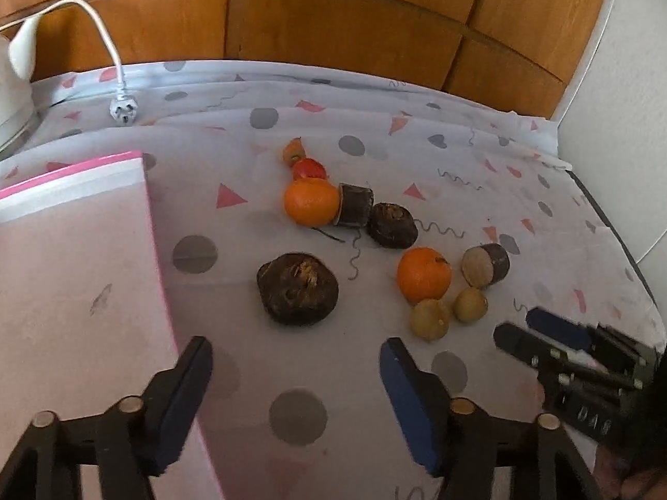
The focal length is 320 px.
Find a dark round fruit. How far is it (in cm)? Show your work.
Position in the image: (298, 289)
Edges: (263, 306), (332, 272)
Size in the image = √((332 − 263)² + (306 − 272)²) = 77 px
Physical size ≈ 4.6 cm
Distance = focal length × physical size / size in the image = 320 × 4.6 / 77 = 19.1 cm
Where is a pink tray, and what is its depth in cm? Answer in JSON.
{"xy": [39, 289], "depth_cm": 16.3}
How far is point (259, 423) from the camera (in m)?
0.146
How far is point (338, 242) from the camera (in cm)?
23.8
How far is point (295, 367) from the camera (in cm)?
17.0
